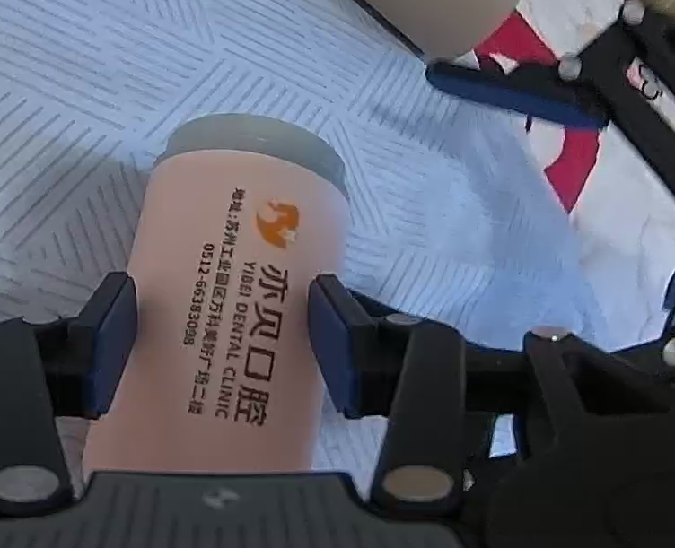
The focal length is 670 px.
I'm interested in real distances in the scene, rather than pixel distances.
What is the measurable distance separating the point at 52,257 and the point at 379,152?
15.9 cm

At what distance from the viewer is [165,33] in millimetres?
240

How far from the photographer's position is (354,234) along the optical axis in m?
0.276

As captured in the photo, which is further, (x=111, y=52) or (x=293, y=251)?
(x=111, y=52)

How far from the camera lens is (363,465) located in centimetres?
24.8

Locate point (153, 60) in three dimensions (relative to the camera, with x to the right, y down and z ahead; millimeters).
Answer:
(-68, -79, 234)

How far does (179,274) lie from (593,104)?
0.416 ft

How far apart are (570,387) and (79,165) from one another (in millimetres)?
173

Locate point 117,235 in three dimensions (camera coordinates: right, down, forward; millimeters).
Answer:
(-71, -12, 209)

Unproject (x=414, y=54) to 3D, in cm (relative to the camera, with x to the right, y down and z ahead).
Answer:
(4.2, -11.2, 33.5)

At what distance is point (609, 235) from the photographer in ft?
1.548

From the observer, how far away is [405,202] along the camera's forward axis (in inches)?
11.85

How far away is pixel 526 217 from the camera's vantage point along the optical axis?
362 mm

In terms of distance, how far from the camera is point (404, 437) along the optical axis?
0.078m

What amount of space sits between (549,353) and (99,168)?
0.538 ft

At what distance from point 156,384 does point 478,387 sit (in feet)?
0.244

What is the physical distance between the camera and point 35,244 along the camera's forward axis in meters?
0.191

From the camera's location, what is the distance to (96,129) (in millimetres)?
213

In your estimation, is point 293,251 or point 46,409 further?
point 293,251

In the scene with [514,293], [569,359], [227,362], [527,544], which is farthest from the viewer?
[514,293]

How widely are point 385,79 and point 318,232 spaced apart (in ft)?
0.561

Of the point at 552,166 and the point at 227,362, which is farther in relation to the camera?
the point at 552,166

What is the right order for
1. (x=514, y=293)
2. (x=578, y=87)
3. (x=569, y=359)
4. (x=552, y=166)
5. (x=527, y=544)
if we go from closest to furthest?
(x=527, y=544), (x=569, y=359), (x=578, y=87), (x=514, y=293), (x=552, y=166)
